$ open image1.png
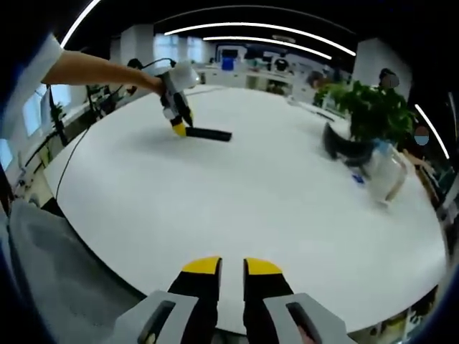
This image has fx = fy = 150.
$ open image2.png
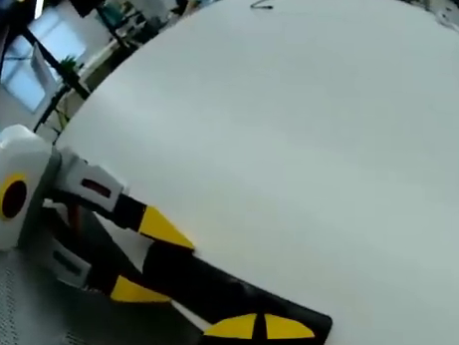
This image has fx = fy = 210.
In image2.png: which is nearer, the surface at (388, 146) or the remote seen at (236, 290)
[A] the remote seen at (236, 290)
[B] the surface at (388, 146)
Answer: A
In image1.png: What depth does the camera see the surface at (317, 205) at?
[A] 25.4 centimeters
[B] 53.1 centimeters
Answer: A
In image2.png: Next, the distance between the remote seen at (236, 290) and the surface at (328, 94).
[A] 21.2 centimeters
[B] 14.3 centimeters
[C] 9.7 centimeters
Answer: A
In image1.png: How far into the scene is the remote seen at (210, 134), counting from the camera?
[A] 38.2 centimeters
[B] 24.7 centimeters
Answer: A
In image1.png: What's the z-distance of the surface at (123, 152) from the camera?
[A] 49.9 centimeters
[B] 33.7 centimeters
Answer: B
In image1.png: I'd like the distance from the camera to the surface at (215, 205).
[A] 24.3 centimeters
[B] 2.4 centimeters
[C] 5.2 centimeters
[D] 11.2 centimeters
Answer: A
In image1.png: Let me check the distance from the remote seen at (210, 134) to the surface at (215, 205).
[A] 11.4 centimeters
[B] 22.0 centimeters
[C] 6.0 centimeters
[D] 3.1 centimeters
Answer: B
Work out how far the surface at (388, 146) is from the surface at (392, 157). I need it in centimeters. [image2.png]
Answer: 1.2 centimeters
